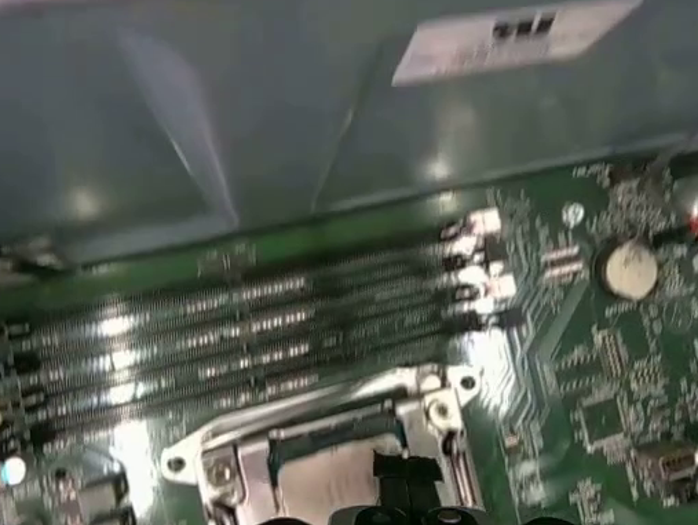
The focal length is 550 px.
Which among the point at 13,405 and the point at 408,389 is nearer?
the point at 13,405

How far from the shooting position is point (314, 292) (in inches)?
6.87

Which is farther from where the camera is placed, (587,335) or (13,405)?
(587,335)

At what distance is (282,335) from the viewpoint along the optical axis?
17.2 cm

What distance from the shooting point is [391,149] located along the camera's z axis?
0.117 meters

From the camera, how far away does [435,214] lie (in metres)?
0.182

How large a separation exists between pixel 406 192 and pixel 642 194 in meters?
0.092

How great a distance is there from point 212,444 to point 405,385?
62 millimetres

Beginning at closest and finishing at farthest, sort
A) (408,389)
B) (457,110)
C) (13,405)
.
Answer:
1. (457,110)
2. (13,405)
3. (408,389)

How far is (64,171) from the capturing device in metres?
0.094

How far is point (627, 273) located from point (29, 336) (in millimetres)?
193

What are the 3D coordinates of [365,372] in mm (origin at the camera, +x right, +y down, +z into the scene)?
(5, 35, 175)

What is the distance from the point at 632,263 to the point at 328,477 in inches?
4.97

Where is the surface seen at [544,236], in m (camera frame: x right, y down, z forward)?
(0.069, -0.009, 0.190)

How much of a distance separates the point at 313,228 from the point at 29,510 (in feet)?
0.386

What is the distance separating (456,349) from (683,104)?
9.7 centimetres

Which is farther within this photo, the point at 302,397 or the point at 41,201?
the point at 302,397

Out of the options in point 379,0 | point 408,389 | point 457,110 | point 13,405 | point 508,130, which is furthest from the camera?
point 408,389

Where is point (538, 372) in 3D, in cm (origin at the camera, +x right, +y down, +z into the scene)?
(6.6, 3.8, 18.6)

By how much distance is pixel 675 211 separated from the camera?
0.198m

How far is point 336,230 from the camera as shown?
17.8cm

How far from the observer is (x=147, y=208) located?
5.23 inches

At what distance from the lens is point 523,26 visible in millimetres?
68
